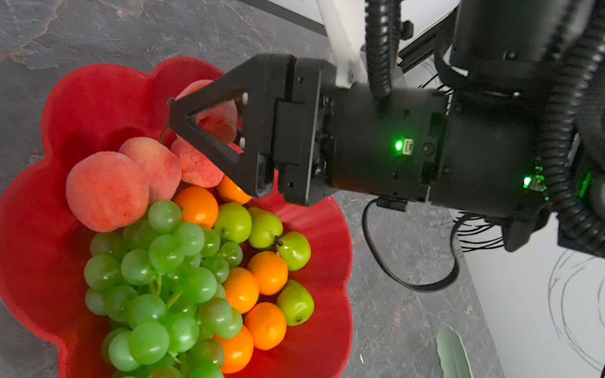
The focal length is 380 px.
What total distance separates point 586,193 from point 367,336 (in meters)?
0.284

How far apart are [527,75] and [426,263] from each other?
411 millimetres

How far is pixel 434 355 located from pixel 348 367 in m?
0.170

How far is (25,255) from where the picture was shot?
174 mm

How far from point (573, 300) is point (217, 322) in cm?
60.9

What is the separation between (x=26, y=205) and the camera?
17.8cm

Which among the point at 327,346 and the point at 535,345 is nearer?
the point at 327,346

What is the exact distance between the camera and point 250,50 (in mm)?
417

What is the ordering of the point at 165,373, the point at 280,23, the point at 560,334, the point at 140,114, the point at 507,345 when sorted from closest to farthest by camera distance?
the point at 165,373 → the point at 140,114 → the point at 280,23 → the point at 560,334 → the point at 507,345

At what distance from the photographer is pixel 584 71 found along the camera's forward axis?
143mm

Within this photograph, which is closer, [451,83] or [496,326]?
[451,83]

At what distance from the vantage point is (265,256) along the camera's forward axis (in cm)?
29.6

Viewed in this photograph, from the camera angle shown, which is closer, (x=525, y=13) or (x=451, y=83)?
(x=525, y=13)

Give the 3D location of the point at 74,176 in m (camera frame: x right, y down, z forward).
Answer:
(-0.119, -0.005, 0.194)

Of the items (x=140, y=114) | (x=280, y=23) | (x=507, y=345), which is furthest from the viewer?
(x=507, y=345)

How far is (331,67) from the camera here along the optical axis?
0.625 ft

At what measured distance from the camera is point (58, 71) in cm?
26.1

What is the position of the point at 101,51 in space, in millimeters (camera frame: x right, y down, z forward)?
(-152, -96, 290)

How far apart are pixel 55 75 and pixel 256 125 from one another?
164 millimetres

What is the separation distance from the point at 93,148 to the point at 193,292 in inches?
4.27

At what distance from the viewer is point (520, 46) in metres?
0.154

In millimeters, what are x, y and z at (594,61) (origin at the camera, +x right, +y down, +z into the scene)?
(104, -42, 142)

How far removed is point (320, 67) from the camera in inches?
6.94
